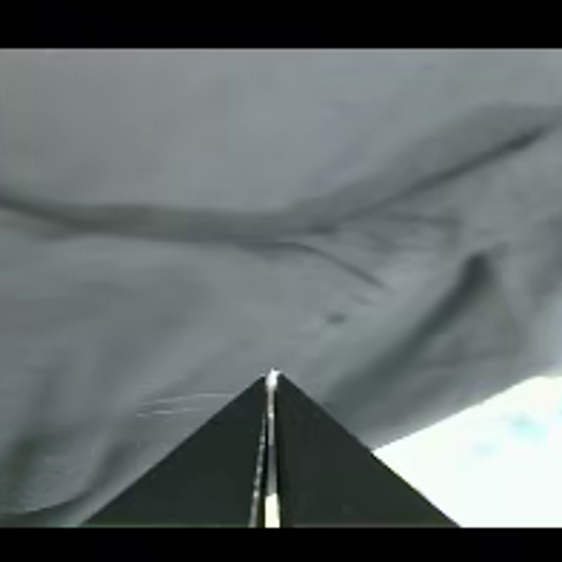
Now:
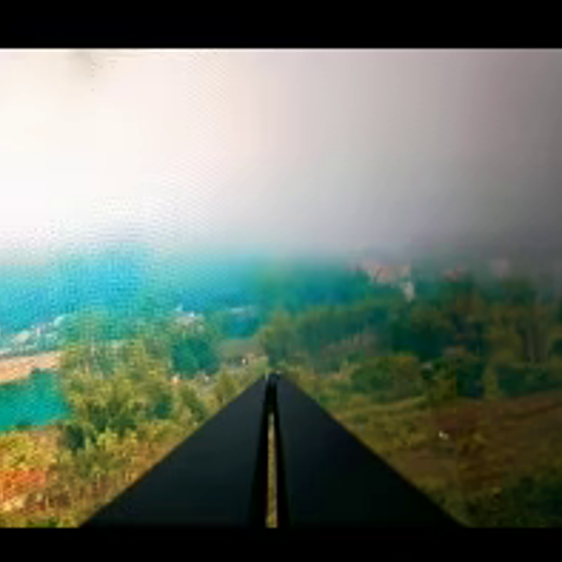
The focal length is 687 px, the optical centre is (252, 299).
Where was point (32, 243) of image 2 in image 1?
out of view
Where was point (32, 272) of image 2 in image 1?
out of view
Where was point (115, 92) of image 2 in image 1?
out of view
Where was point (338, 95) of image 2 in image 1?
out of view
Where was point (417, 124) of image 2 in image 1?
out of view
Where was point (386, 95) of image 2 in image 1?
out of view
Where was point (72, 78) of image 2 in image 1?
out of view
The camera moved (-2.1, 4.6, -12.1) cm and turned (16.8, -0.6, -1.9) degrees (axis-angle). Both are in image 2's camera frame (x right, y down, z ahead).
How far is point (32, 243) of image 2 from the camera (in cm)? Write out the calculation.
Match in image 1: out of view, so can't triangulate
Depth by eye ≈ 29.3 cm
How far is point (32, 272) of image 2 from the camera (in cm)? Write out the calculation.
Match in image 1: out of view, so can't triangulate
Depth by eye ≈ 29.4 cm
